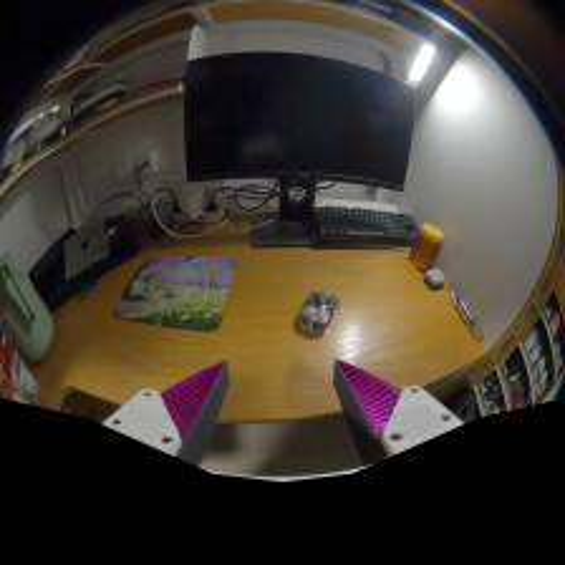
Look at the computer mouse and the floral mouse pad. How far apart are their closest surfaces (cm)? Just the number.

14

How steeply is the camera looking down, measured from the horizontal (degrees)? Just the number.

43

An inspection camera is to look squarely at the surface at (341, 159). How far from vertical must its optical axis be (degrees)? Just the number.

87

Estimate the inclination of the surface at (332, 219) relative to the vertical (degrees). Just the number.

76

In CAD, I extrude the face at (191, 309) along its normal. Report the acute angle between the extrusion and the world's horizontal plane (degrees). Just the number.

88

